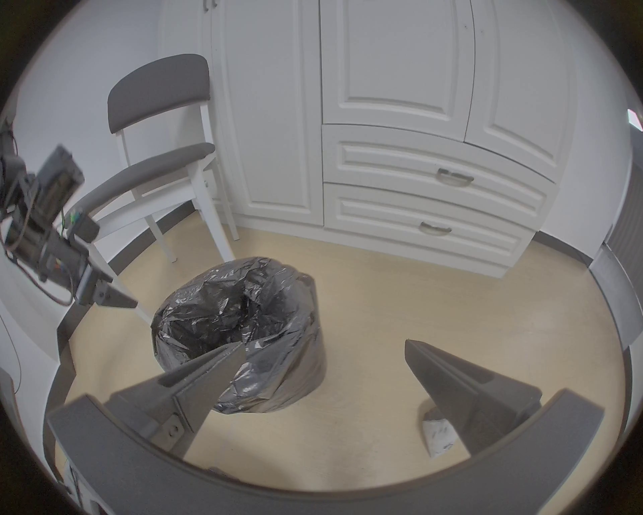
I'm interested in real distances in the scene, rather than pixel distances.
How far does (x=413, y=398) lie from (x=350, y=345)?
202 mm

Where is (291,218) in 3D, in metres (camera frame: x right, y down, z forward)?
(-0.125, -0.162, 0.704)

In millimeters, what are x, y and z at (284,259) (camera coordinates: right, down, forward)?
(-143, 7, 668)

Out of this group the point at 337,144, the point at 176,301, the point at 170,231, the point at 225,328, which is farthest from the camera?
the point at 170,231

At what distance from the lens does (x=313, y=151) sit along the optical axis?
492mm

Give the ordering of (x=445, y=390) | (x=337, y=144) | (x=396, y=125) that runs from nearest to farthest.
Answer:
(x=445, y=390) → (x=396, y=125) → (x=337, y=144)

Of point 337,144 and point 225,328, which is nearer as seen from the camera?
point 225,328

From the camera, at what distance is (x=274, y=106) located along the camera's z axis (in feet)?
1.385

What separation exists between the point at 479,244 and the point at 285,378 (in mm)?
712

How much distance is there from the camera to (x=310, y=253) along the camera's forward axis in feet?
2.266

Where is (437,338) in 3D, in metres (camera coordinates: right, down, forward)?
(0.326, 0.225, 0.405)

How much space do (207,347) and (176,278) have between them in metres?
0.503

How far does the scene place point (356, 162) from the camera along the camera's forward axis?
1.558 ft

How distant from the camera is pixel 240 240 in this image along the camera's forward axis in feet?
2.514

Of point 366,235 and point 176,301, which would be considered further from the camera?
point 366,235

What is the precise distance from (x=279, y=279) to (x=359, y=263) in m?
0.429

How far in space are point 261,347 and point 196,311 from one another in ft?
0.541

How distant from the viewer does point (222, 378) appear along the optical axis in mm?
64

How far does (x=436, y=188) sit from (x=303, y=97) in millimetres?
471

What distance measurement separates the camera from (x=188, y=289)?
25.2 cm

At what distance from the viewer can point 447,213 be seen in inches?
18.62

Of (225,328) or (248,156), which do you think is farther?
(248,156)

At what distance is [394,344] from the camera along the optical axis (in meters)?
0.409
